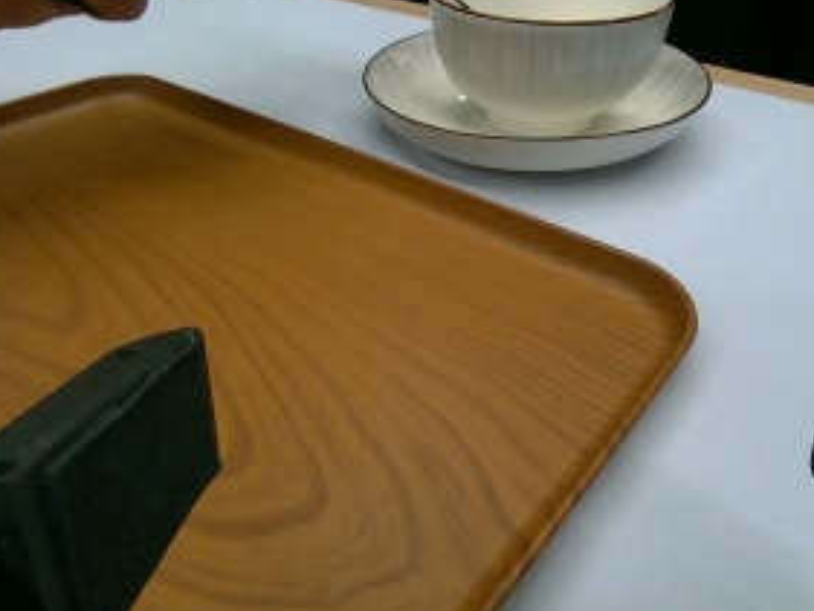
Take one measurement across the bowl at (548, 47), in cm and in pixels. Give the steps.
True span ~ 12.3 cm
Opposite edges: (438, 57), (656, 57)
Apparent span = 656 - 438 = 218 px
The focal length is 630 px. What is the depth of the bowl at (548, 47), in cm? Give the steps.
Distance from the camera = focal length * true span / apparent span = 630 * 12.3 / 218 = 35.5 cm
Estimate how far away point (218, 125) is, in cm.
39.7
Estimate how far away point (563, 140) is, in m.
0.331
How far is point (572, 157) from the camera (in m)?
0.340
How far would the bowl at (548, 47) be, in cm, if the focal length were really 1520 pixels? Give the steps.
Distance from the camera = focal length * true span / apparent span = 1520 * 12.3 / 218 = 85.8 cm
